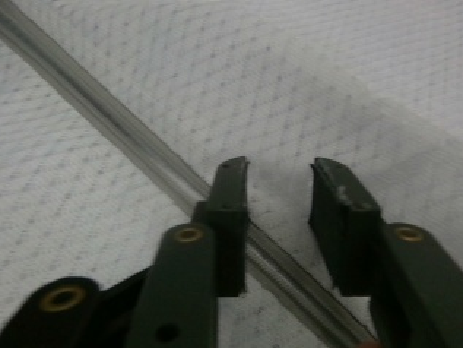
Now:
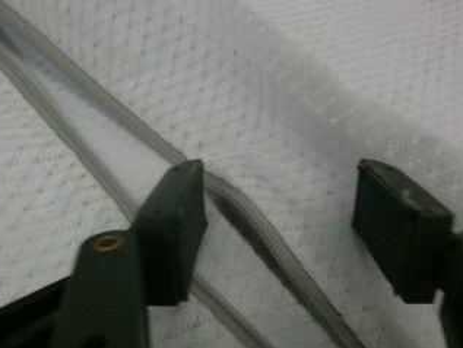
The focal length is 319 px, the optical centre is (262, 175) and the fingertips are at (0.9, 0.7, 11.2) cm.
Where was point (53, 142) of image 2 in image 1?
[99, 142]
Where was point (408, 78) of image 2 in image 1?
[428, 75]
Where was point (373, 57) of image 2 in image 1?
[393, 56]
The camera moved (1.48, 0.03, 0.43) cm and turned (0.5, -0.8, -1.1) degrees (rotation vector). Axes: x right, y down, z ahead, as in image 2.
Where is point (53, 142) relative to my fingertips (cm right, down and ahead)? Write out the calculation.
Match in image 1: (99, 142)
Lens distortion: small
Without the rotation = (99, 142) rotated by (-0.5, 0.8, 1.1) degrees = (105, 142)
Disparity in x = 105 − 53 = 52 px
Pixels from centre = 105 − 262 = -157 px
Depth = (focal length × move right − pixels from centre × move ahead) ÷ disparity = (319 × 1.48 − (-157) × 0.43) ÷ 52 = (472.12 − (-67.51)) ÷ 52 = 539.63 ÷ 52 = 10.4 cm
Right of the camera = (x − centre x) × depth ÷ focal length = (53 − 262) × 10.4 ÷ 319 = -6.8 cm
Down from the camera = (y − centre y) × depth ÷ focal length = (142 − 175) × 10.4 ÷ 319 = -1.1 cm
Offset = (right, down, depth) − fingertips = (-6.8, -1.1, 10.4) − (0.9, 0.7, 11.2) = (-7.7, -1.8, -0.8) cm
Between the fingers? no
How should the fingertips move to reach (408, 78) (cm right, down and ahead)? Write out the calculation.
Match in image 1: (428, 75)
Lens distortion: small
Without the rotation = (428, 75) rotated by (-0.5, 0.8, 1.1) degrees = (435, 81)
Disparity in x = 435 − 408 = 27 px
Pixels from centre = 435 − 262 = 173 px
Depth = (focal length × move right − pixels from centre × move ahead) ÷ disparity = (319 × 1.48 − 173 × 0.43) ÷ 27 = (472.12 − 74.39) ÷ 27 = 397.73 ÷ 27 = 14.7 cm
Right of the camera = (x − centre x) × depth ÷ focal length = (408 − 262) × 14.7 ÷ 319 = 6.7 cm
Down from the camera = (y − centre y) × depth ÷ focal length = (78 − 175) × 14.7 ÷ 319 = -4.5 cm
Offset = (right, down, depth) − fingertips = (6.7, -4.5, 14.7) − (0.9, 0.7, 11.2) = (5.8, -5.2, 3.5) cm
Between the fingers? no
